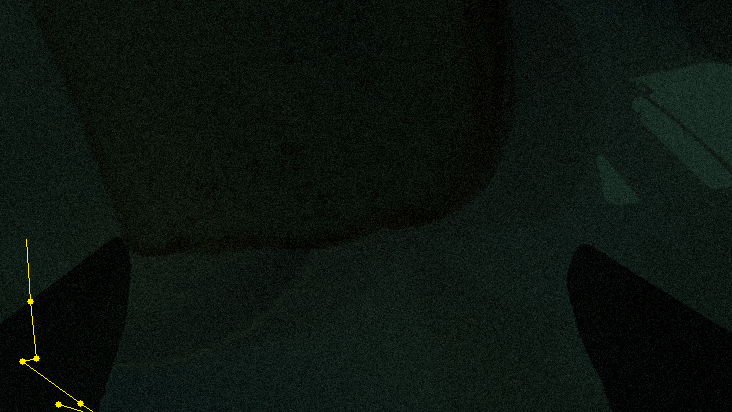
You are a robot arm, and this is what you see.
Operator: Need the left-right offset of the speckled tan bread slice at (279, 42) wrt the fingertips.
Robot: 0.5 in left
